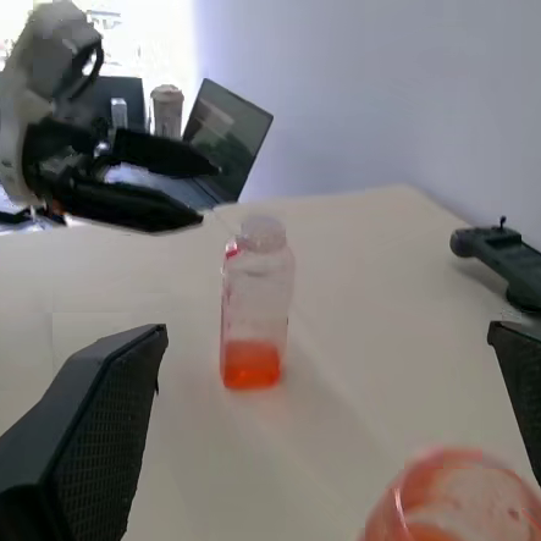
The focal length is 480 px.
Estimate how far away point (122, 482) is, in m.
0.08
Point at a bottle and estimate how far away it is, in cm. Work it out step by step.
Pixel: (258, 271)
Edges: (223, 302), (290, 304)
Size in pixels = √((290 − 223)² + (304 − 302)²) = 67 px
Real size ≈ 5.4 cm
Distance from the camera = focal length × real size ÷ size in pixels = 480 × 5.4 ÷ 67 = 38.7 cm
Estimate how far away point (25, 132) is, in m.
0.29
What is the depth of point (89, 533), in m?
0.07
